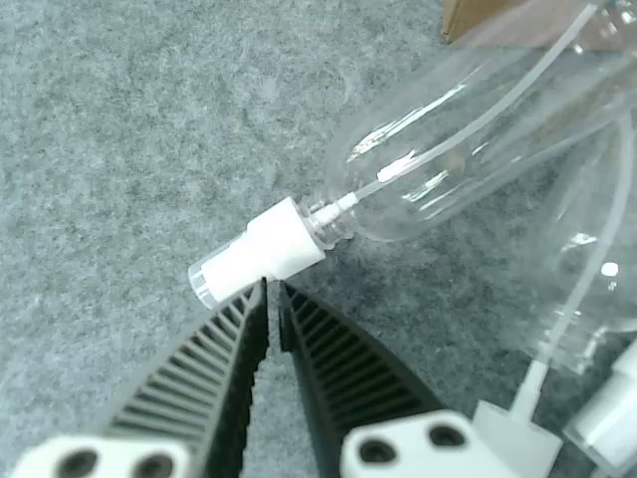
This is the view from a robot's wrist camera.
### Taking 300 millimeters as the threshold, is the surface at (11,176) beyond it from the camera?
no

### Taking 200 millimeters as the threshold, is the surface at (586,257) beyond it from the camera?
no

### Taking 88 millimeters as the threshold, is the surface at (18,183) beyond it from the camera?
yes

